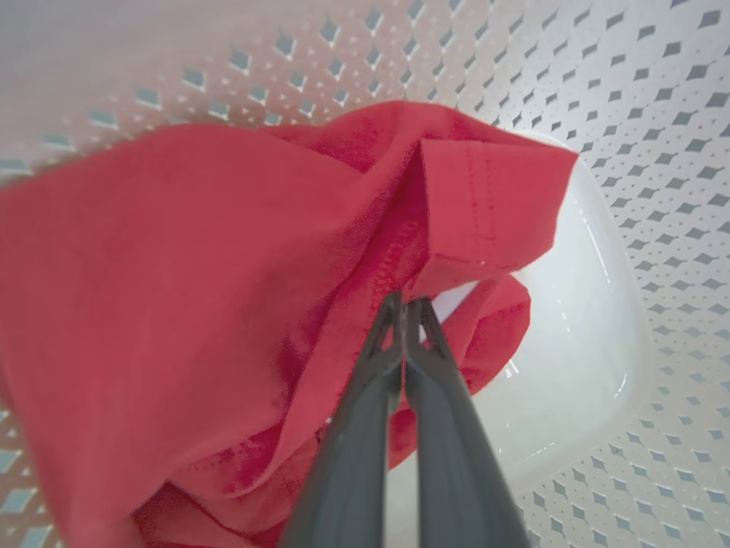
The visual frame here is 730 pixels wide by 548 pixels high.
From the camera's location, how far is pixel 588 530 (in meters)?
0.13

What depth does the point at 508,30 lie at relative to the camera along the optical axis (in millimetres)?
142

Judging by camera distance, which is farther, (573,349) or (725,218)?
(573,349)

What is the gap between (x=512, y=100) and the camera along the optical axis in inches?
7.10

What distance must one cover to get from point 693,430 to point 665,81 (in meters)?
0.15

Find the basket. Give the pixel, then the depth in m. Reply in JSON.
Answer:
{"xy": [713, 228], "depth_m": 0.137}

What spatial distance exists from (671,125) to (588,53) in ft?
0.15

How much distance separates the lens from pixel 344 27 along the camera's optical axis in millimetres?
113

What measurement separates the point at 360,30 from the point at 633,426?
8.01 inches

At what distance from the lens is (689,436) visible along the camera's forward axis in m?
0.14

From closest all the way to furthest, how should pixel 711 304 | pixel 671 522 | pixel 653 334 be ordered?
pixel 671 522 < pixel 711 304 < pixel 653 334

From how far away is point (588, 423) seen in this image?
0.17 metres

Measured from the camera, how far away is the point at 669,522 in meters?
0.12

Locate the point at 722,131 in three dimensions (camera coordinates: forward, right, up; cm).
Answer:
(12.3, 13.4, 5.4)

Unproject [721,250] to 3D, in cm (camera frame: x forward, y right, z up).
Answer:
(13.6, 14.9, 1.1)

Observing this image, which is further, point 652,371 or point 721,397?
point 652,371

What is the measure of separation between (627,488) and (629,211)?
0.418ft

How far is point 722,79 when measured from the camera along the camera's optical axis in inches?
4.55
